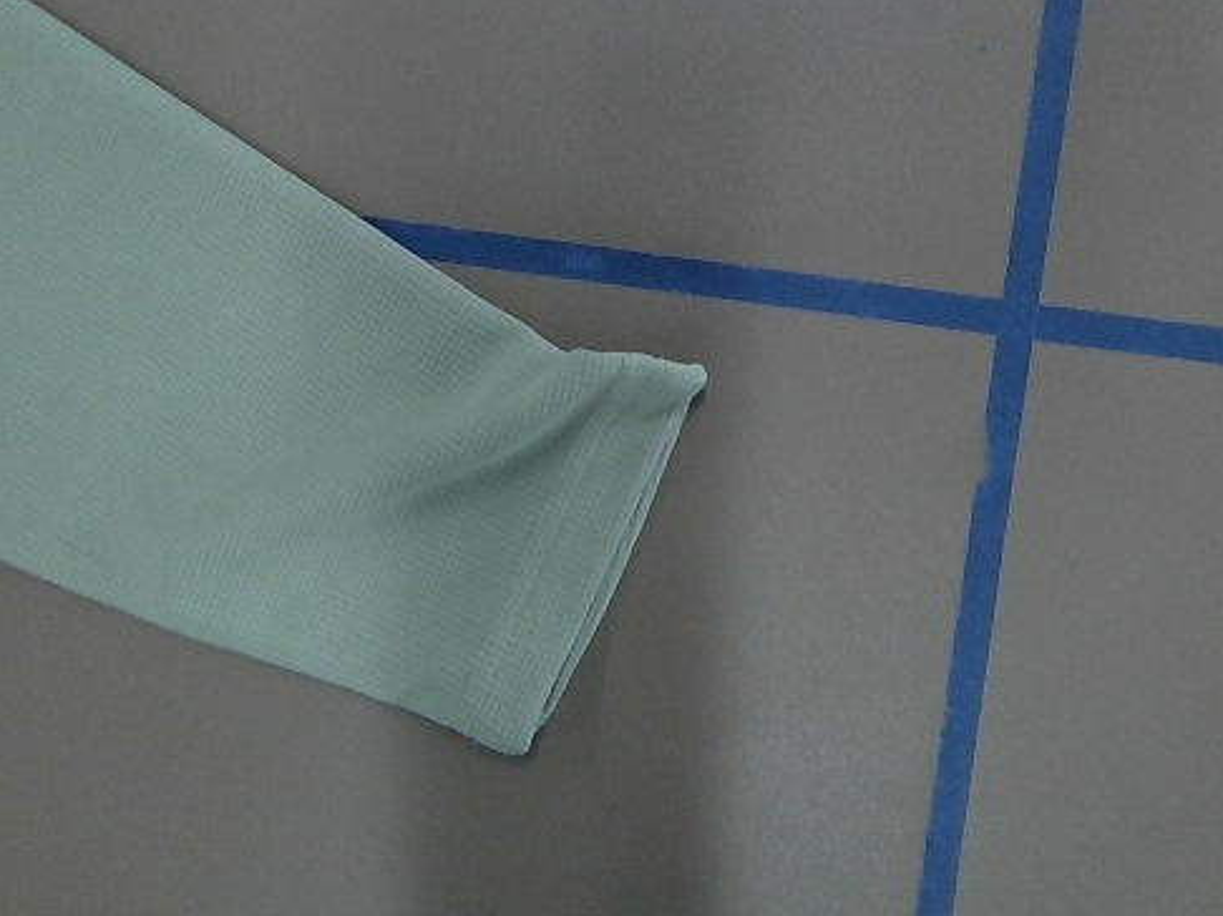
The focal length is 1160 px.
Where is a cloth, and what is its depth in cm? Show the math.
Position in the image: (245, 426)
Endpoints: (106, 602), (328, 202)
Size in the image = sqrt((328 - 106)^2 + (602 - 202)^2) = 457 px
Real size ≈ 13.3 cm
Distance = focal length * real size / size in the image = 1160 * 13.3 / 457 = 33.8 cm
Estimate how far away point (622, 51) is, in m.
0.32
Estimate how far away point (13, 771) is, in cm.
33.6
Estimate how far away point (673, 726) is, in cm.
32.6
